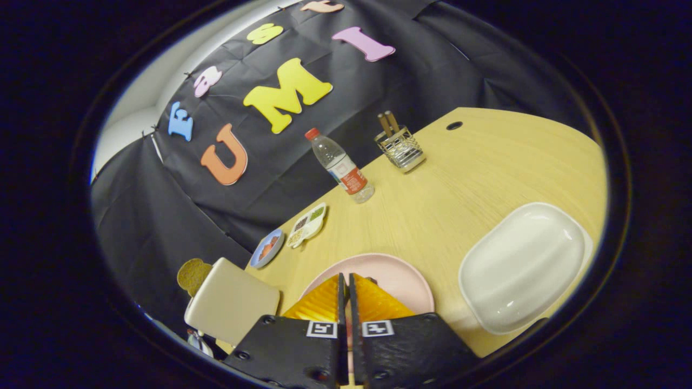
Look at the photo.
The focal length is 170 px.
For this image, determine the depth of the point at [321, 315]. I need it in metres. Roughly is fine.
Answer:
Around 0.08 m.
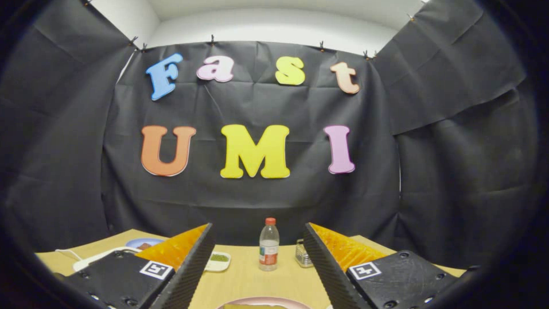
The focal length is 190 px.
For this image, determine the depth of the point at [392, 96]. I need it in metres. Roughly is fine.
Answer:
Around 1.02 m.
